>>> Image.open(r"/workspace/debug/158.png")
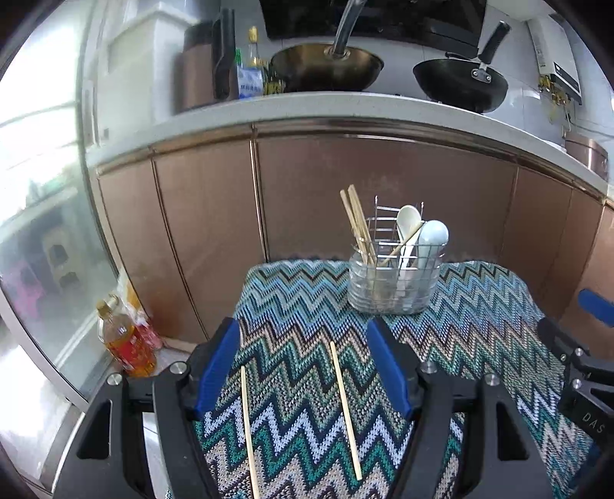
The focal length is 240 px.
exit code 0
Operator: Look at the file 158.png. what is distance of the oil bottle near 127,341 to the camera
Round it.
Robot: 0.60 m
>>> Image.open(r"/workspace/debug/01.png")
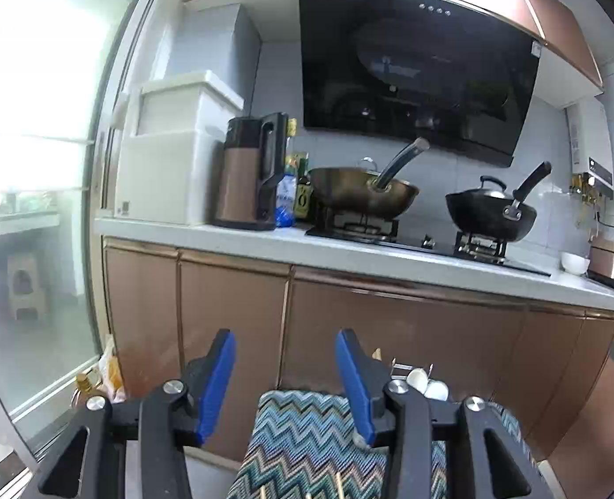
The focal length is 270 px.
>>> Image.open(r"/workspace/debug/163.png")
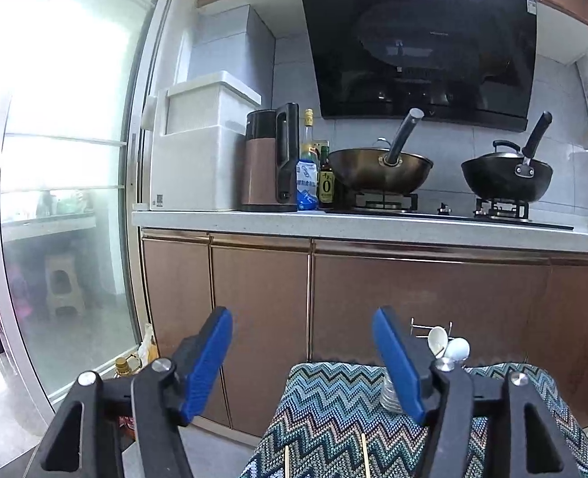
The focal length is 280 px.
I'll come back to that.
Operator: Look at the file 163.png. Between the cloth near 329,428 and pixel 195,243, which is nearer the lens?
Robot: the cloth near 329,428
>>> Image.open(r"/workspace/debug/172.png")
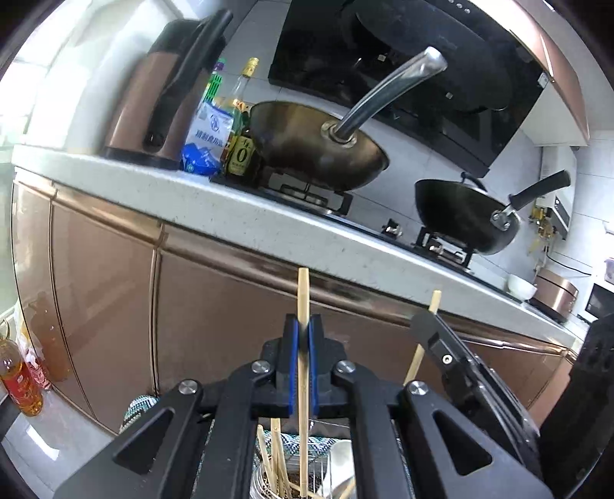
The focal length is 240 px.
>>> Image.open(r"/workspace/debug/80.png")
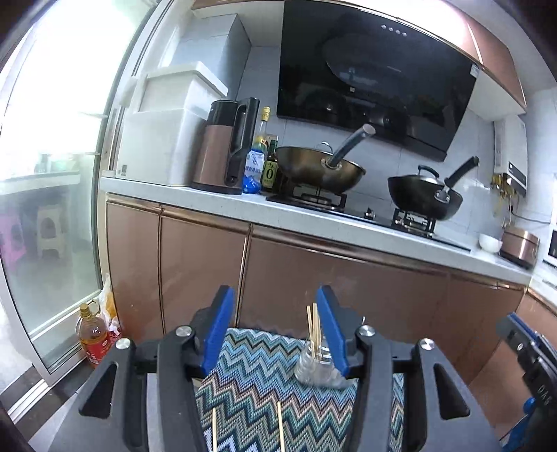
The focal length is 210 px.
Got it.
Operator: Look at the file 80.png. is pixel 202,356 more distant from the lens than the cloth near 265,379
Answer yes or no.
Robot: no
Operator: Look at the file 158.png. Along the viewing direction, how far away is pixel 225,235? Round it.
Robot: 0.51 m
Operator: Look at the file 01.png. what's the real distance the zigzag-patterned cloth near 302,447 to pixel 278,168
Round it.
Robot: 0.54 m
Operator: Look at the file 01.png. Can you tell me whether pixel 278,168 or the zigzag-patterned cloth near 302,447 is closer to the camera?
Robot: the zigzag-patterned cloth near 302,447
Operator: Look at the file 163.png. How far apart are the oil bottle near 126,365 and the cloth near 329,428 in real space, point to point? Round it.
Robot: 0.68 m
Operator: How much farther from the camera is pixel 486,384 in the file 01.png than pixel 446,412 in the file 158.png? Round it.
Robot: 0.46 m
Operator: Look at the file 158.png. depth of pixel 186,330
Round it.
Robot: 0.74 m
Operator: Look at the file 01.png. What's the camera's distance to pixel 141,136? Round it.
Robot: 0.53 m
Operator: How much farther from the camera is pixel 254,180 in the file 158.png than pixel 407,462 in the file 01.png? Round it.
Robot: 0.40 m
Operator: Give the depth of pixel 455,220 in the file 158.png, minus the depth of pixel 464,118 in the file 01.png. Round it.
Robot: -0.40 m
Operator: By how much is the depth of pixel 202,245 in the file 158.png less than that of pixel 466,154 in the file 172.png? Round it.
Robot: 0.13 m
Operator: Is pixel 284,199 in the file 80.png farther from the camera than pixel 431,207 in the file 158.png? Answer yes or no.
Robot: yes
